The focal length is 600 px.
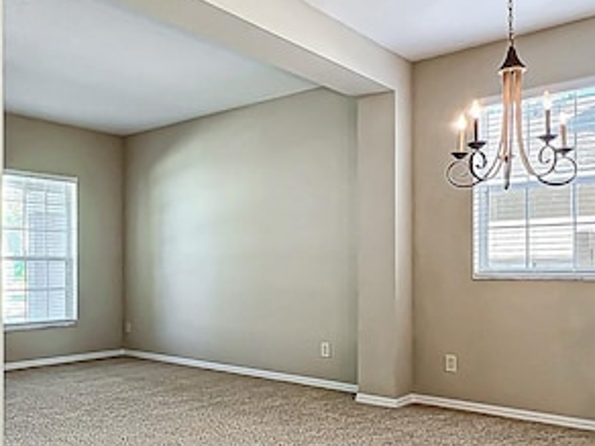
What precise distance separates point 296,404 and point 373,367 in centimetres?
68

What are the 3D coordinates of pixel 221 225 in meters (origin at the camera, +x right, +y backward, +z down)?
(-0.82, -6.24, 0.04)

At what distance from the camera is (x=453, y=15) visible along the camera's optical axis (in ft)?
13.6

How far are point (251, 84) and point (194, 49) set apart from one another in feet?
3.21

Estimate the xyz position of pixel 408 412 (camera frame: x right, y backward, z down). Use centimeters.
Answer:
(80, -442, 141)

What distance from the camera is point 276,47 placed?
3.83 m

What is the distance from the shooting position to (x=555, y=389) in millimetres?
4225

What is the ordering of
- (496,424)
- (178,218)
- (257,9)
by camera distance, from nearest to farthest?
1. (257,9)
2. (496,424)
3. (178,218)

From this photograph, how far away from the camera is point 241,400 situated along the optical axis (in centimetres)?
470

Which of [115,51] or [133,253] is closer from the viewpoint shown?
[115,51]

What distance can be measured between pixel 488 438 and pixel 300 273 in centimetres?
235

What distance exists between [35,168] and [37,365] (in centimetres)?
211

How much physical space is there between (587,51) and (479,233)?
134 cm

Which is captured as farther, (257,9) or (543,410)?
(543,410)

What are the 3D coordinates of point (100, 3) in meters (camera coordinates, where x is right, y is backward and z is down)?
(-1.20, -3.66, -1.31)

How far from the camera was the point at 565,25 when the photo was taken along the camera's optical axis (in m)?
4.38

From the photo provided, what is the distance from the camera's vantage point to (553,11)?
4174mm

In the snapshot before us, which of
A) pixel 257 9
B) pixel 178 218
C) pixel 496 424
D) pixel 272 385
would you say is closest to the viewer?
pixel 257 9

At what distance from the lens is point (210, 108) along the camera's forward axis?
619 centimetres

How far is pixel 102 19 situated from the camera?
12.8ft

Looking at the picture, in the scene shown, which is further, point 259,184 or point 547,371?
point 259,184

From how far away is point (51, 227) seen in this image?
21.1 ft

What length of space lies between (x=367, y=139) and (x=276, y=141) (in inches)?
47.2
